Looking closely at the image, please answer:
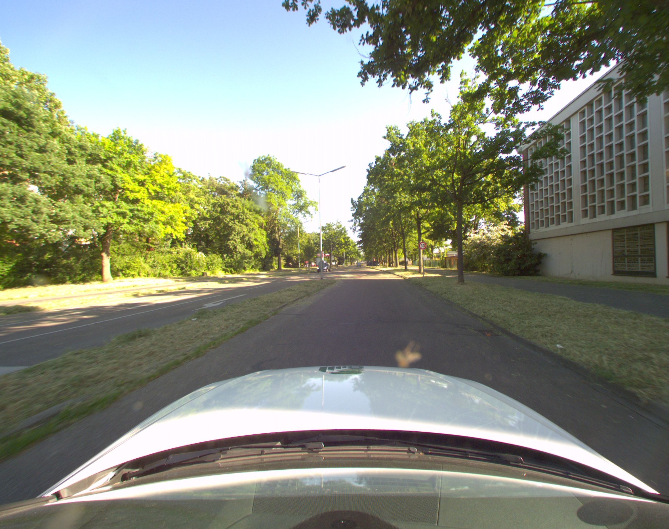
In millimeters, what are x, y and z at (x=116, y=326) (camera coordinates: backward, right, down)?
(-7563, -5951, 1649)

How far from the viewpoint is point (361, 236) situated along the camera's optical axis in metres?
53.3

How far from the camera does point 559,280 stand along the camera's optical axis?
572 inches

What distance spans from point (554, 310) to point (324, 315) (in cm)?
568

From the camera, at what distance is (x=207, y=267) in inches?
1494

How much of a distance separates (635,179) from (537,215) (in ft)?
25.8

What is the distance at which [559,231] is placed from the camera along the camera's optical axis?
57.4ft

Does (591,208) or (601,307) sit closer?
(601,307)

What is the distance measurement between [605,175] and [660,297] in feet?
29.6

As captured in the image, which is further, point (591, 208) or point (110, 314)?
point (591, 208)

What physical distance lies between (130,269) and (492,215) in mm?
41879

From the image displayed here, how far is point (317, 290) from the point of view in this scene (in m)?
14.8

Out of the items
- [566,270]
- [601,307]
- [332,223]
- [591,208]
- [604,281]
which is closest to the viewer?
[601,307]

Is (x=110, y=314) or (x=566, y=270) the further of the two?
(x=566, y=270)

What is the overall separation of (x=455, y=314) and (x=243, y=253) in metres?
39.8

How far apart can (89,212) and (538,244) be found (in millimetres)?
30575

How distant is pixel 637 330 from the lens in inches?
174

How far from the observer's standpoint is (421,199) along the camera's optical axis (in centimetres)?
2269

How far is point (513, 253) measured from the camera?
19975mm

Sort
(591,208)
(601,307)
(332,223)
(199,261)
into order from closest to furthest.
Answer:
1. (601,307)
2. (591,208)
3. (199,261)
4. (332,223)

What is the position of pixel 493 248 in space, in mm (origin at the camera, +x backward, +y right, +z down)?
(-21408, 12426, -1199)

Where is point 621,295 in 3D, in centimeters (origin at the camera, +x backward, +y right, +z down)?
(-886, 930, 100)

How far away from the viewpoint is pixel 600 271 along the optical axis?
47.9 feet
